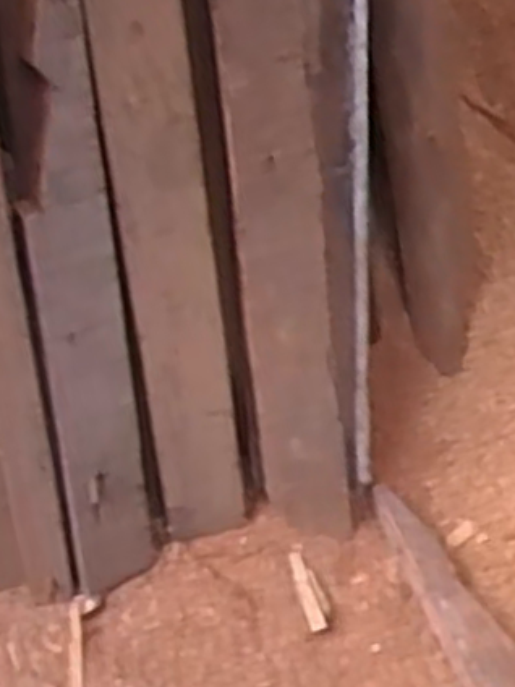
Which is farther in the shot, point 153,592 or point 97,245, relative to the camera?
point 153,592

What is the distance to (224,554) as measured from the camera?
4.680 feet

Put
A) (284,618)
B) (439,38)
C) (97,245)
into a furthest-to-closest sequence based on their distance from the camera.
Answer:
(284,618), (439,38), (97,245)

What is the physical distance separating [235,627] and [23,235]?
1.927 feet

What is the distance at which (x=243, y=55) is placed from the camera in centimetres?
111.8

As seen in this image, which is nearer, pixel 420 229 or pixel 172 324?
pixel 172 324

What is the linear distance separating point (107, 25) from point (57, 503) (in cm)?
57.8

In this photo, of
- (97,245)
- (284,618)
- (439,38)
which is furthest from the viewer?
(284,618)

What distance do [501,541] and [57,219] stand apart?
2.556 feet

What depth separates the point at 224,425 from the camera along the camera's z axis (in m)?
1.37

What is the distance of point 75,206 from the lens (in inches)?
44.65

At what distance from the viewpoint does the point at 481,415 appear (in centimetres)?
153.4

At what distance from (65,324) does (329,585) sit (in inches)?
20.40

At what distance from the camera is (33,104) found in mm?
1084

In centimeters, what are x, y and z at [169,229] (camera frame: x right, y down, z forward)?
(-10.1, -13.0, 118.5)

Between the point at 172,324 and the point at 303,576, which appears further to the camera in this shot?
the point at 303,576

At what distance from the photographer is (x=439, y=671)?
1.41 metres

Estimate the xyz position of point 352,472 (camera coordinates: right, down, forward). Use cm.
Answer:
(12.8, 17.4, 147.2)

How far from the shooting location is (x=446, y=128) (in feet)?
4.44

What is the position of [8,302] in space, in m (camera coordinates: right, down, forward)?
(-0.281, -0.046, 1.168)

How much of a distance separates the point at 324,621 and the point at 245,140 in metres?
0.64

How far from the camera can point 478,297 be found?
150.8cm

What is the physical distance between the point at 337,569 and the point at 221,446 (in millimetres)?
232
